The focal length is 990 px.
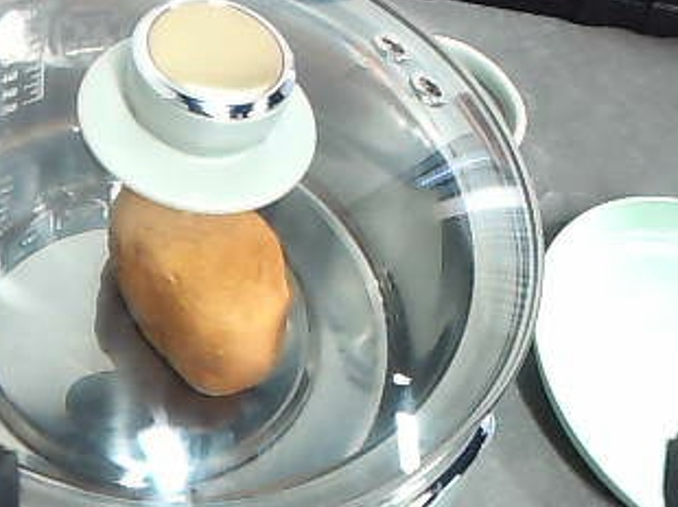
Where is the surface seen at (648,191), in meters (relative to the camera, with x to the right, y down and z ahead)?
(0.185, -0.037, 0.589)

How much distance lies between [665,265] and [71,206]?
328 mm

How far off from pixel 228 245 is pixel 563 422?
7.77 inches

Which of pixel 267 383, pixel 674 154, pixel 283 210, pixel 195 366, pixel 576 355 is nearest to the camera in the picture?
pixel 195 366

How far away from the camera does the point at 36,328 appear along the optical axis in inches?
15.51

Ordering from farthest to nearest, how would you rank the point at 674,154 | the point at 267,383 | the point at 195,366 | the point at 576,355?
the point at 674,154, the point at 576,355, the point at 267,383, the point at 195,366

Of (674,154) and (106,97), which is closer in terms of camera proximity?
(106,97)

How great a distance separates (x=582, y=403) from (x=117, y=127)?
291 millimetres

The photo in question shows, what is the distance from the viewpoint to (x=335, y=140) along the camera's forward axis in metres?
0.42

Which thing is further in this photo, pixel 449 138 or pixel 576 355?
pixel 576 355

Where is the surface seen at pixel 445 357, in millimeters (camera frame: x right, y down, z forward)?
(36, 35, 339)

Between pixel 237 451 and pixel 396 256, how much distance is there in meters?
0.10

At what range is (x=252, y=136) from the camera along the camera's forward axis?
28.1 cm

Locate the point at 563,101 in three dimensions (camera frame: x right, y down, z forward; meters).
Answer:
(0.140, -0.095, 0.614)

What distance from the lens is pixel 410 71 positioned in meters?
0.38

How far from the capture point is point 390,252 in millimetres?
422

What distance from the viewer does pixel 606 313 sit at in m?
0.53

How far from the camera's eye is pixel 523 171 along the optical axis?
356mm

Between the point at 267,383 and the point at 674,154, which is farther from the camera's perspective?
the point at 674,154

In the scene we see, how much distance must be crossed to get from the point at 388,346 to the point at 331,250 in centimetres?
5.2

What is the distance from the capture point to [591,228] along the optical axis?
53.2 cm

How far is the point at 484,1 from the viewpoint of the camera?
644mm

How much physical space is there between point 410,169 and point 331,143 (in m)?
0.04
